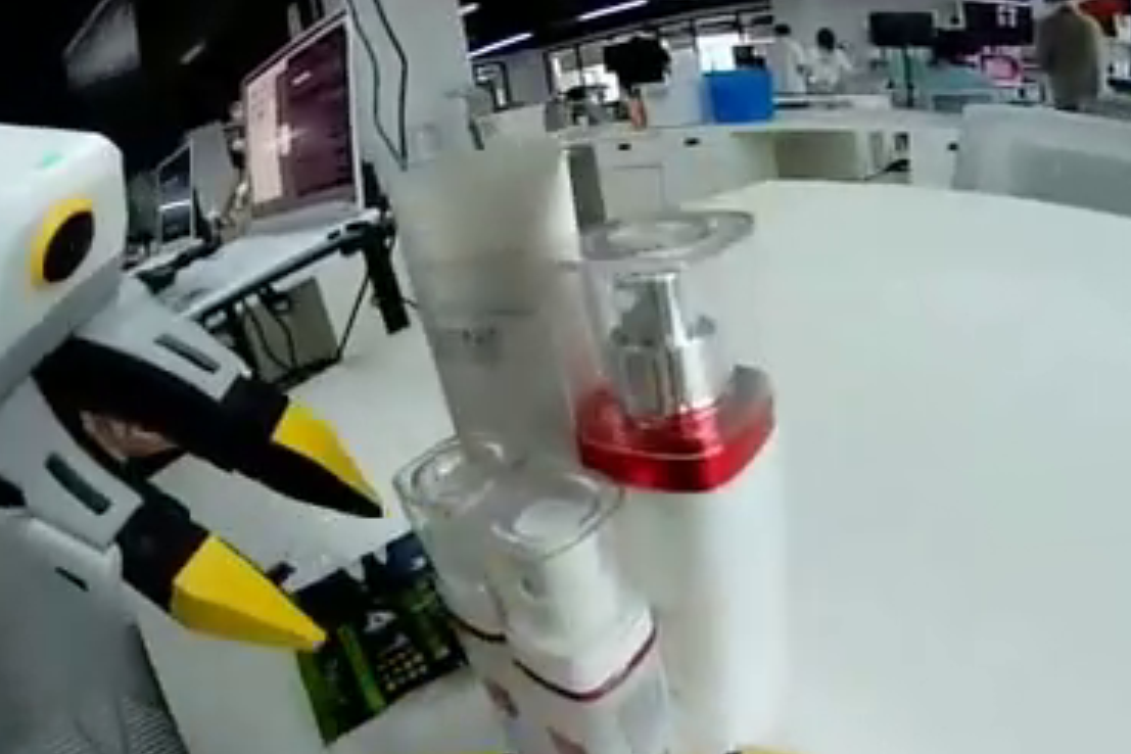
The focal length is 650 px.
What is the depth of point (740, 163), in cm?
252.8
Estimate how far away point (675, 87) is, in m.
2.584
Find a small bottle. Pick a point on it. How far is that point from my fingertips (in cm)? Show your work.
Where the fingertips would meet: at (681, 732), depth ~ 12.8 cm
Small bottle: at (593, 697), depth ~ 13.6 cm
Ahead = object depth - fingertip depth = 13.6 - 12.8 = 0.8 cm
Right of the fingertips ~ -1.9 cm
Down from the fingertips ~ -0.5 cm
Distance = sqrt(ahead**2 + right**2 + down**2) = sqrt(0.8**2 + (-1.9)**2 + (-0.5)**2) = 2.1 cm
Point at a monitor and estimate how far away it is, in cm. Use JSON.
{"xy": [301, 124], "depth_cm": 61.6}
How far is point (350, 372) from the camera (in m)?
0.586
